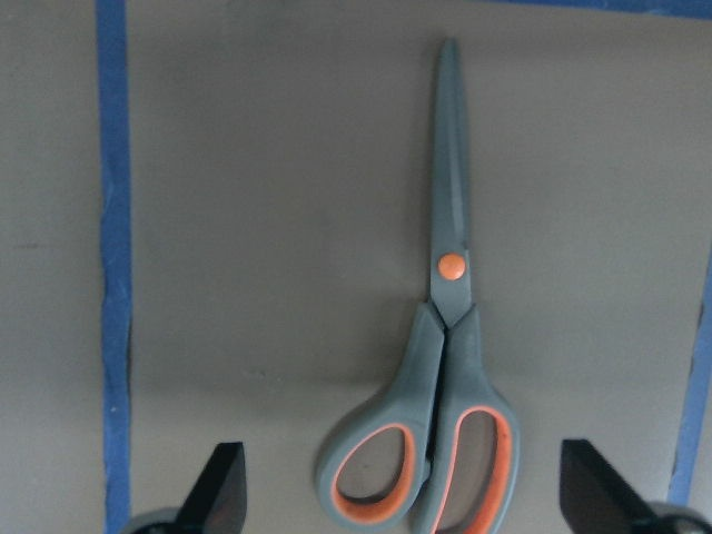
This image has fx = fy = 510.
How far back from the lens is the scissors (centimetres)? -> Approx. 20.0 cm
